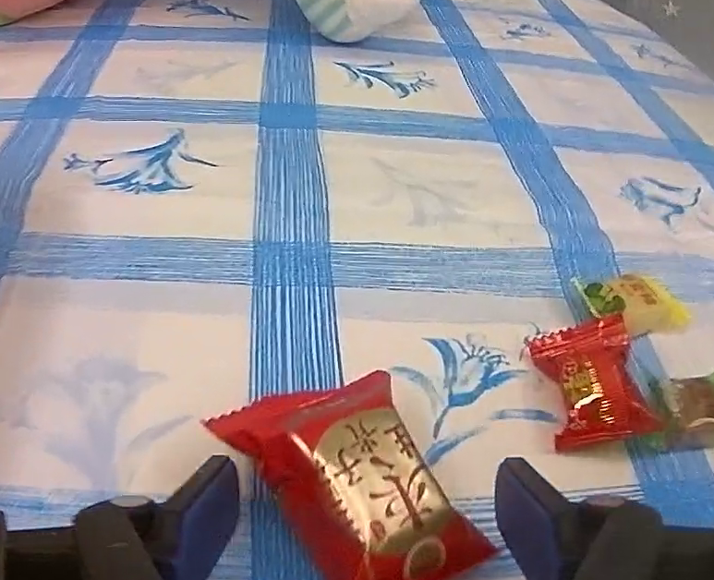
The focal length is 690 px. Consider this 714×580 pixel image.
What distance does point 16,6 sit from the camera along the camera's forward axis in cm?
37.3

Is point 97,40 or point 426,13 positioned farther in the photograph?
point 426,13

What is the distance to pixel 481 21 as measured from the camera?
1.604 feet

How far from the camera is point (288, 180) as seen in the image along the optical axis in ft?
0.939

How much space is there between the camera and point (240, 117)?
323 millimetres

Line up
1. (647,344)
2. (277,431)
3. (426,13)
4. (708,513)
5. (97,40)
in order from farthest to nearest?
(426,13) → (97,40) → (647,344) → (708,513) → (277,431)

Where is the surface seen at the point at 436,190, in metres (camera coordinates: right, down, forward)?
(0.034, -0.043, 0.293)

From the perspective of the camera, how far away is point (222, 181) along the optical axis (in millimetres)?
280

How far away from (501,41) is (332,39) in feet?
0.423

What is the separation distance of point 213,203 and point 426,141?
112 mm

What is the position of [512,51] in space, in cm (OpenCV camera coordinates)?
(10.5, -16.3, 44.3)

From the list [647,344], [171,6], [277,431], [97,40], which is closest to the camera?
[277,431]

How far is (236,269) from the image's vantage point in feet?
0.790

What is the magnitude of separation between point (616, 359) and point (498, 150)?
0.153 metres

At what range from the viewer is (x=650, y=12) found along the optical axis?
69.8 cm

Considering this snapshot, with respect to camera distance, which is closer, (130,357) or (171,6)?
(130,357)

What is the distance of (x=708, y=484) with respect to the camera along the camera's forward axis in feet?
0.633

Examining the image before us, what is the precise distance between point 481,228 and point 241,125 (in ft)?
0.408

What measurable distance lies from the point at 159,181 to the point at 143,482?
141 mm

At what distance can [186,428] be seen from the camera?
188 mm

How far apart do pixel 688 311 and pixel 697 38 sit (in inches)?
23.89

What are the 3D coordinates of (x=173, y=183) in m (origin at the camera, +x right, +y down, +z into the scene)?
(-0.075, -0.044, 0.275)

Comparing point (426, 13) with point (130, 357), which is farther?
point (426, 13)
